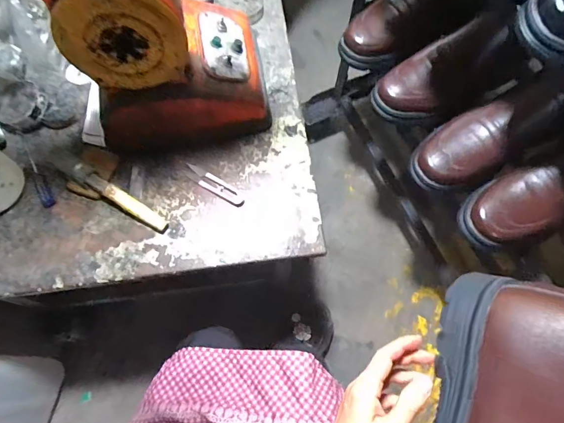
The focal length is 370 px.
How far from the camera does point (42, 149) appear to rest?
21.33 inches

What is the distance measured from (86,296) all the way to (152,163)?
0.342 metres

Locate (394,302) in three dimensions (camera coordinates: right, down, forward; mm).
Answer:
(264, 213, 858)

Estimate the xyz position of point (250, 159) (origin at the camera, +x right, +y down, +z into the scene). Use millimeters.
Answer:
(-46, -76, 550)

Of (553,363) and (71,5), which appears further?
(71,5)

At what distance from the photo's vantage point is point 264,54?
61.2cm

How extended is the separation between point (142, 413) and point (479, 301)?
358 millimetres

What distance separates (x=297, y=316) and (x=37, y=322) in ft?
1.592

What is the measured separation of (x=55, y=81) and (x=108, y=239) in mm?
265

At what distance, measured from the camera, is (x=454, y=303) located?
322mm

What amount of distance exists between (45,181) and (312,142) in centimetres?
67.4

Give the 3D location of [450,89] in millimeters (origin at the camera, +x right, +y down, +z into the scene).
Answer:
(274, -197, 611)

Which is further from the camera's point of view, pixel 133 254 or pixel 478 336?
pixel 133 254

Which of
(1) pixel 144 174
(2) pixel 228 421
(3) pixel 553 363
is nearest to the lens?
(3) pixel 553 363

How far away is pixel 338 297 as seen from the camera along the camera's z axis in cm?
85.6

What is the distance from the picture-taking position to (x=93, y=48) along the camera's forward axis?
1.345 ft

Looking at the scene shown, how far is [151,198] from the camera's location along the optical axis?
0.521 metres

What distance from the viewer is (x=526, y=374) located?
0.274 meters

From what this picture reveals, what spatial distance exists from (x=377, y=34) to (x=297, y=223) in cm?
34.3

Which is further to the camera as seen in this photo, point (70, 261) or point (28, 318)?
point (28, 318)

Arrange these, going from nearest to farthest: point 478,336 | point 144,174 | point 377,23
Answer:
point 478,336 < point 144,174 < point 377,23

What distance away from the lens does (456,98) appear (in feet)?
2.042

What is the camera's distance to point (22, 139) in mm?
547
